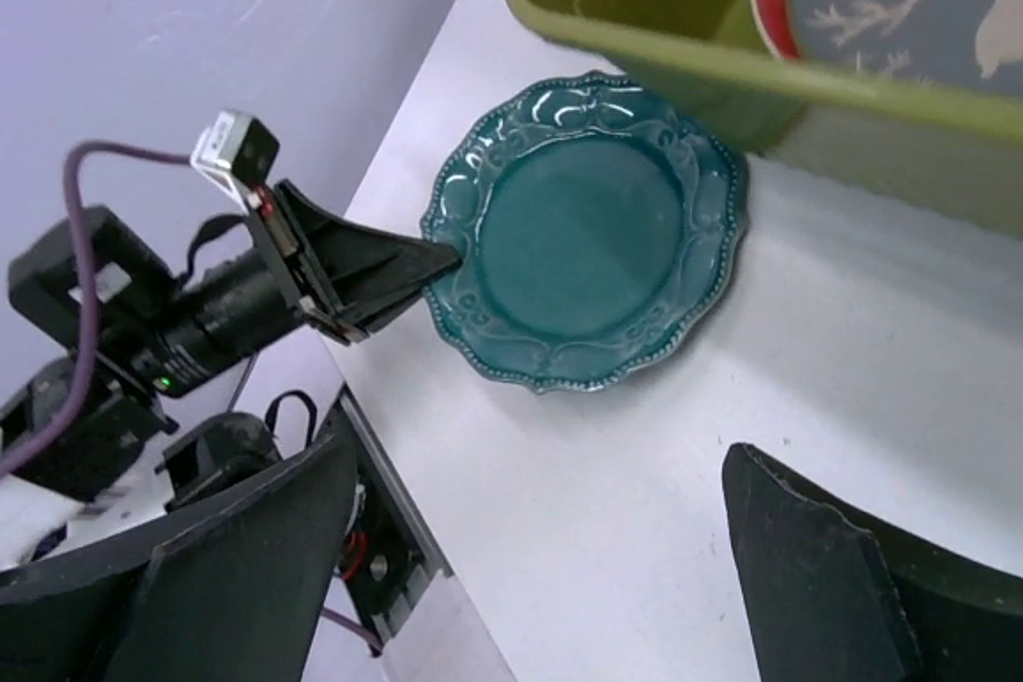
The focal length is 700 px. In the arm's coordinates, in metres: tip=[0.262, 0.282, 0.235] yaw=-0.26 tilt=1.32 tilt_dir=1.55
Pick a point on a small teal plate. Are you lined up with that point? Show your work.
Small teal plate: pixel (588, 202)
Spot straight below the gripper: (888, 546)
Gap right in the image: about -0.143 m
Gap up in the image: about 0.221 m
Image right, in the arm's axes = (cos(yaw), sin(yaw)) = (cos(-0.26), sin(-0.26)) = (0.966, -0.257)
Image up, in the arm's axes = (-sin(yaw), cos(yaw)) = (0.257, 0.966)
Move = gap right * image right + gap up * image up = -0.143 * (0.966, -0.257) + 0.221 * (0.257, 0.966) = (-0.081, 0.250) m
Target = tip + move = (0.262, 0.282) + (-0.081, 0.250) = (0.181, 0.532) m
Length of the move = sqrt((-0.081)^2 + 0.250^2) = 0.263 m
Lined up (within 0.02 m)? 0.263 >= 0.02, so no
